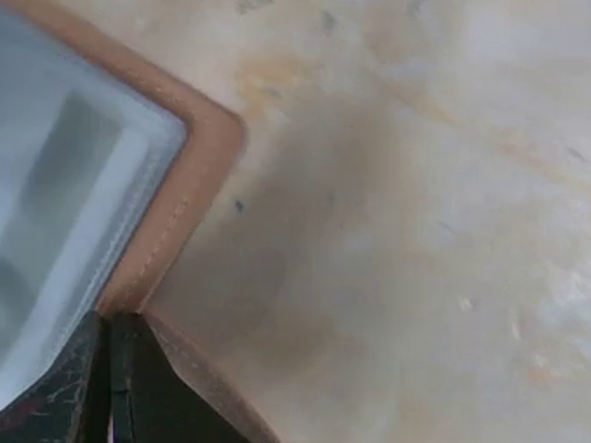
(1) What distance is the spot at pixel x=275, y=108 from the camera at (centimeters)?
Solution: 13.6 cm.
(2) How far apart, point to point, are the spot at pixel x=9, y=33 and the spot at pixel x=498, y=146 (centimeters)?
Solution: 9.0 cm.
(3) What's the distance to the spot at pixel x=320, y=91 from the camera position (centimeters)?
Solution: 13.5 cm.
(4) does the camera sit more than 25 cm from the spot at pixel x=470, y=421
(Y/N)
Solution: N.
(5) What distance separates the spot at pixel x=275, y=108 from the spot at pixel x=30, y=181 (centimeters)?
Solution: 5.0 cm.
